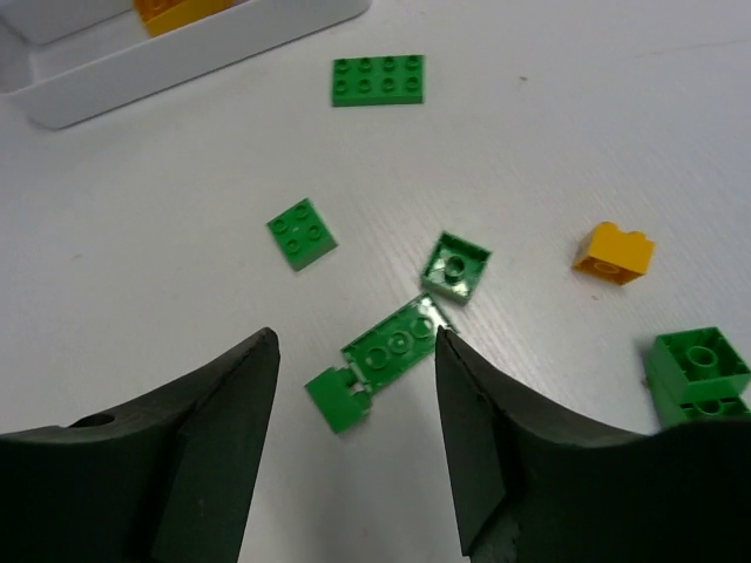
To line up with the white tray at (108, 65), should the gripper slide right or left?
left
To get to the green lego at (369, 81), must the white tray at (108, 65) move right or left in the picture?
right
